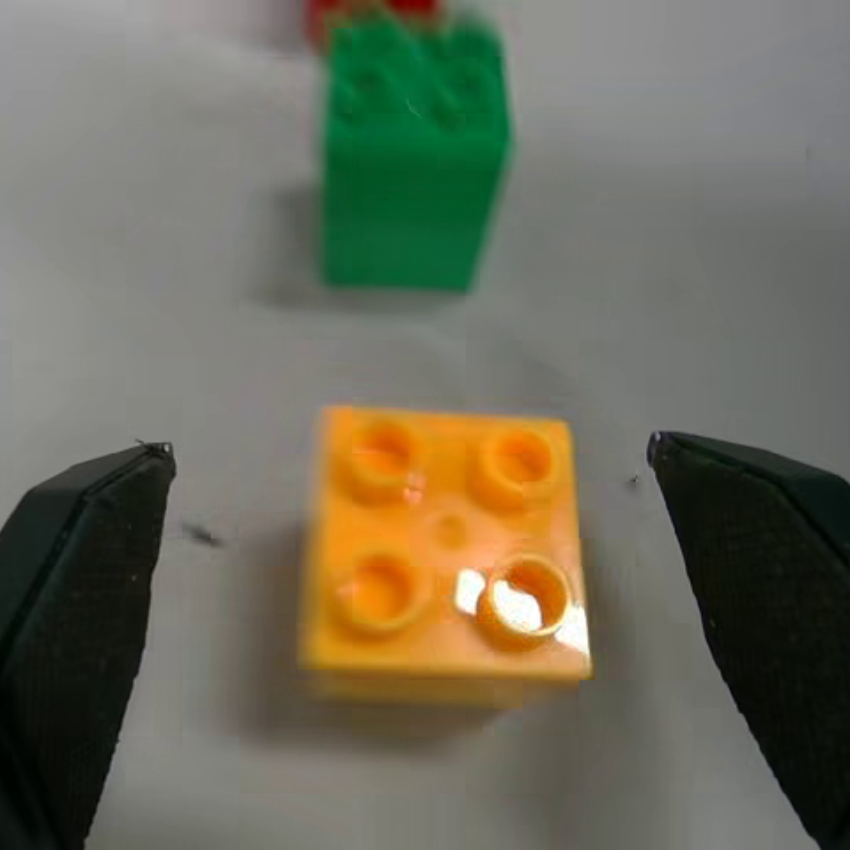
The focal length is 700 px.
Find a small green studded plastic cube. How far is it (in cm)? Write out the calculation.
Position in the image: (417, 115)
Endpoints: (324, 150), (506, 156)
Span in pixels = sqrt((506 - 324)^2 + (156 - 150)^2) = 182 px
Physical span: about 2.9 cm
Distance = focal length * physical span / span in pixels = 700 * 2.9 / 182 = 11.2 cm
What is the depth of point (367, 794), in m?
0.098
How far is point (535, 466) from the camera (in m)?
0.095
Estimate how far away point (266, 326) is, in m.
0.139
